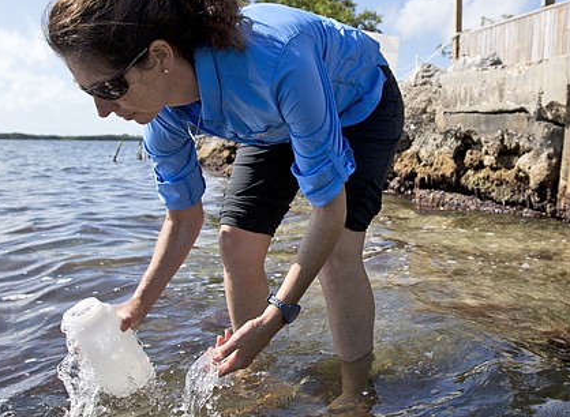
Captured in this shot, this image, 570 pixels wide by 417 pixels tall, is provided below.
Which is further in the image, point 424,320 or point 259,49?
point 424,320

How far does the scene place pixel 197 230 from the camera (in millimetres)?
2485

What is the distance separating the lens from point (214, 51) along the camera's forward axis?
5.75 ft

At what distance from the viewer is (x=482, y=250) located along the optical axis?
198 inches

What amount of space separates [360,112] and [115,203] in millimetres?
7549

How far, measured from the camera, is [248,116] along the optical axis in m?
1.89

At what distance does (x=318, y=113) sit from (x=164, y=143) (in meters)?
0.75

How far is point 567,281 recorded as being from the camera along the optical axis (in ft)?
12.7

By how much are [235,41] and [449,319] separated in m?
1.96

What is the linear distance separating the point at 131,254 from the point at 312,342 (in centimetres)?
280

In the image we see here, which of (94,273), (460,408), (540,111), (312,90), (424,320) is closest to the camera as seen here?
(312,90)

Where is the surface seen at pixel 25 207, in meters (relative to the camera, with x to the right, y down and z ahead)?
(-3.42, -0.02, 8.77)

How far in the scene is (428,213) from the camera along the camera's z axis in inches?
296

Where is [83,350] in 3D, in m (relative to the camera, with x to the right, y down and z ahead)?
(-0.72, 0.51, 2.39)

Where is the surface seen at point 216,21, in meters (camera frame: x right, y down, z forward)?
(-0.18, -0.50, 1.69)

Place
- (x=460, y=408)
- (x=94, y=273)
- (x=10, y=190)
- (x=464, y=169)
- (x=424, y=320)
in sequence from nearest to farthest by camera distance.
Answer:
(x=460, y=408) → (x=424, y=320) → (x=94, y=273) → (x=464, y=169) → (x=10, y=190)

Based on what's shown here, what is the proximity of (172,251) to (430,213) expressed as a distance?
5556 millimetres

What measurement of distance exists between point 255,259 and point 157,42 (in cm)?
105

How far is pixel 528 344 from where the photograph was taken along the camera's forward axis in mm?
2704

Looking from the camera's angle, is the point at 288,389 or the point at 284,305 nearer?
the point at 284,305

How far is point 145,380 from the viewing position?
2481mm

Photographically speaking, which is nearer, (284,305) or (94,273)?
(284,305)

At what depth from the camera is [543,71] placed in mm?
6546
